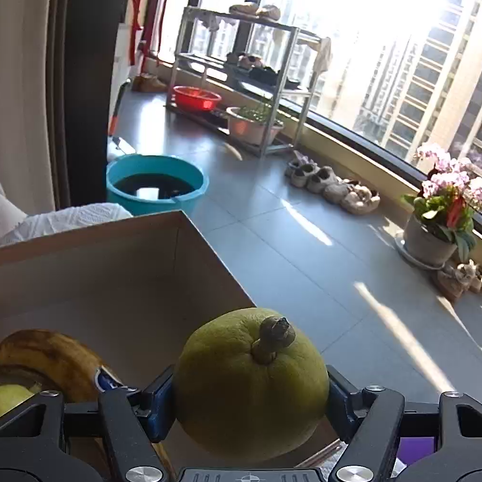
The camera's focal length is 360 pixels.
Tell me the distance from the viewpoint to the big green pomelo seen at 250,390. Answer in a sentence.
The estimated depth of the big green pomelo seen at 250,390 from the camera is 3.9 in.
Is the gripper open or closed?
partly open, around a fruit
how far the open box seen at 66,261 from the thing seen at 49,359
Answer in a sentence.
As the crow flies, the open box seen at 66,261 to the thing seen at 49,359 is 2.9 in.
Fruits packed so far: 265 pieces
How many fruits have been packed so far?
265 pieces
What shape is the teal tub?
round
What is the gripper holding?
a large green fruit
